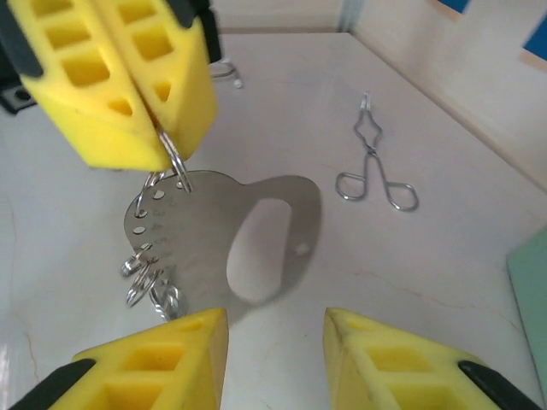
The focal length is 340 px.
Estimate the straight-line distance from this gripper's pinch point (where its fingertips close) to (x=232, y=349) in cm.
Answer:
19.7

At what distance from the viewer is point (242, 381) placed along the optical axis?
25.5 centimetres

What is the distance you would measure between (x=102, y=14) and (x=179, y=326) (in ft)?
0.293

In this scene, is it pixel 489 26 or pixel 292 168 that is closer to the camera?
pixel 292 168

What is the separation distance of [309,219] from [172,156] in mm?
291

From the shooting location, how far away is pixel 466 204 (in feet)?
1.433

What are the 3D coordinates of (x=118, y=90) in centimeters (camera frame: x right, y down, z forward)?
(-4.2, -3.1, 9.0)

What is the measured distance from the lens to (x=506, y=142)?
1.820 feet

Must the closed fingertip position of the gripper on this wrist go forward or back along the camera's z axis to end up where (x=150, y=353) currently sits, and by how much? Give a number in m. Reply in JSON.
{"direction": "back", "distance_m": 0.022}

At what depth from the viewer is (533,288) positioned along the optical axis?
1.063ft

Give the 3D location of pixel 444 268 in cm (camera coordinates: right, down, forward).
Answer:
(18.7, 6.9, 36.0)

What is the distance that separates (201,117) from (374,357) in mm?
84

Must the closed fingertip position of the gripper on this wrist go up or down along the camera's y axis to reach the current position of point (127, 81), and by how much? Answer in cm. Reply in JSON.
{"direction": "up", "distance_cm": 6.7}

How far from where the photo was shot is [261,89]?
0.544 metres

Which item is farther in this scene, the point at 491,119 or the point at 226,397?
the point at 491,119

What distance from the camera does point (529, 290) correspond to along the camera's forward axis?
0.327 metres

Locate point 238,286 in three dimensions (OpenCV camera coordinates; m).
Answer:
(-0.030, 0.075, 0.307)

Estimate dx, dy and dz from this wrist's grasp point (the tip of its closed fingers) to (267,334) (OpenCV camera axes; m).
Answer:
(-0.005, 0.076, 0.189)

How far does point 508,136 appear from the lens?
55.0cm

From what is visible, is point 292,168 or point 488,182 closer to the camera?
point 292,168

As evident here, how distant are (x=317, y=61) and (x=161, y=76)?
620mm

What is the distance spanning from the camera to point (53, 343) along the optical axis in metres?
0.251

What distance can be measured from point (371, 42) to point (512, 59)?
12.99 inches

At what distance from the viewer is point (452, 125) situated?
570mm

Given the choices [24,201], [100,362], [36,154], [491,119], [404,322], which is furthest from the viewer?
[491,119]

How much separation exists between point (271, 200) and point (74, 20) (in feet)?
0.986

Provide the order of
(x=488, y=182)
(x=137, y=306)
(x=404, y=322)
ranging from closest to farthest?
(x=137, y=306) < (x=404, y=322) < (x=488, y=182)
